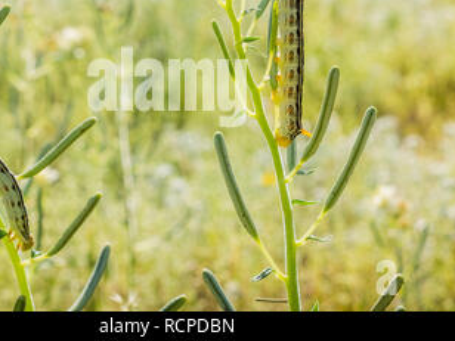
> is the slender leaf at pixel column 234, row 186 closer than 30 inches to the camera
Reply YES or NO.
YES
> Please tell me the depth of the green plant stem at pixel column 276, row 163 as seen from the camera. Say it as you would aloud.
thirteen inches
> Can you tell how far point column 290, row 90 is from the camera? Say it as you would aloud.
fourteen inches
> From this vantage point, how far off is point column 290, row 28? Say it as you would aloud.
fourteen inches
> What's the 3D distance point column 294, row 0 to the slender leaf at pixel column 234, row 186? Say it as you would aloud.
three inches
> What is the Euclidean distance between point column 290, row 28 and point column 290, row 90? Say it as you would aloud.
one inch
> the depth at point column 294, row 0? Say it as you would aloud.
fourteen inches
